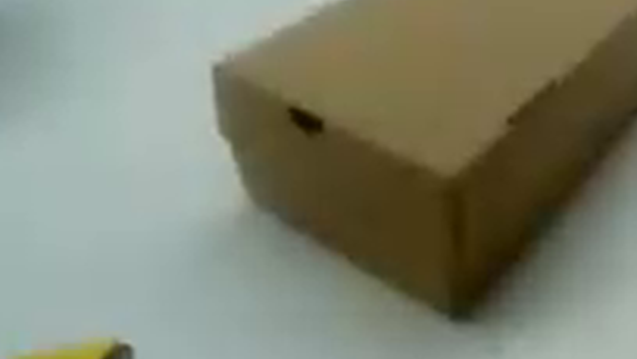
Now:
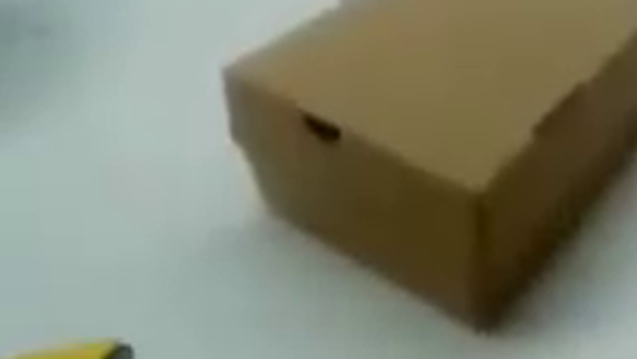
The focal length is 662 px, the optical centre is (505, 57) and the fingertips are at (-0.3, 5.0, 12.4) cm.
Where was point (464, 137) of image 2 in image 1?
[441, 128]
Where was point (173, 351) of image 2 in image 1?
[165, 343]
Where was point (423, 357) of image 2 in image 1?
[403, 348]
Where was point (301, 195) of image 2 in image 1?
[284, 188]
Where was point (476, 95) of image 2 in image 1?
[454, 89]
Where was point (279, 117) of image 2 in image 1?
[265, 110]
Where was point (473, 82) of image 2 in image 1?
[453, 77]
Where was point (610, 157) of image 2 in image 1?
[584, 158]
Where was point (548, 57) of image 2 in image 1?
[524, 56]
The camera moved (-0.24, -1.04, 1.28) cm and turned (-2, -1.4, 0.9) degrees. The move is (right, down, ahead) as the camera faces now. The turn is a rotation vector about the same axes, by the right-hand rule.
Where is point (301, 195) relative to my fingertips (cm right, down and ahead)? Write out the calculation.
Same point in image 1: (284, 188)
Lens distortion: too large to triangulate
Depth by eye ≈ 31.1 cm
Right of the camera ≈ -10.1 cm
Down from the camera ≈ 6.8 cm
From the fingertips = (right, down, depth) − fingertips = (-10.1, 6.8, 31.1) − (-0.3, 5.0, 12.4) = (-9.8, 1.8, 18.7) cm
Would closing now pinch that exact spot? no
